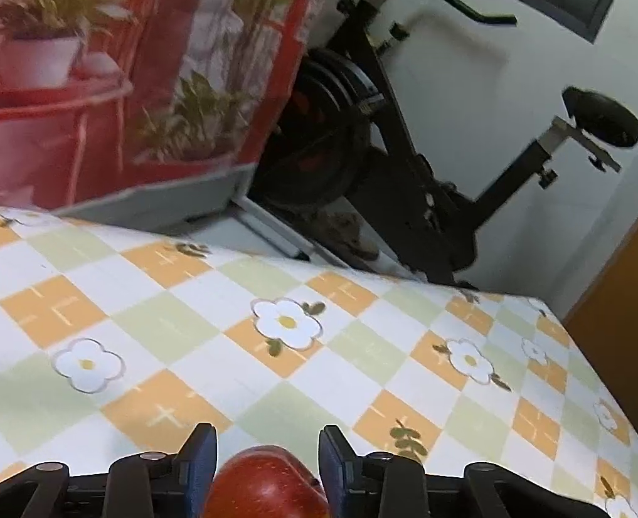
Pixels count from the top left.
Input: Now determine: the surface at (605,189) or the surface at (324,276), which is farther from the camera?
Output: The surface at (605,189)
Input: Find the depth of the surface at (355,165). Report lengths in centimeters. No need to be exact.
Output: Approximately 127 centimetres
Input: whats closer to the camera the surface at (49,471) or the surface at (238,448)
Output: The surface at (49,471)
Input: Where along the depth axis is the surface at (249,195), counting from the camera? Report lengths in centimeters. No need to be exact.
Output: Approximately 139 centimetres
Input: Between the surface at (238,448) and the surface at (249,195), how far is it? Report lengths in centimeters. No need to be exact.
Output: Approximately 120 centimetres
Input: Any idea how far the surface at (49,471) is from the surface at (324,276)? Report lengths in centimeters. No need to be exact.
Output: Approximately 36 centimetres
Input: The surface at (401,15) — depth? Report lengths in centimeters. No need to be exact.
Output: Approximately 133 centimetres
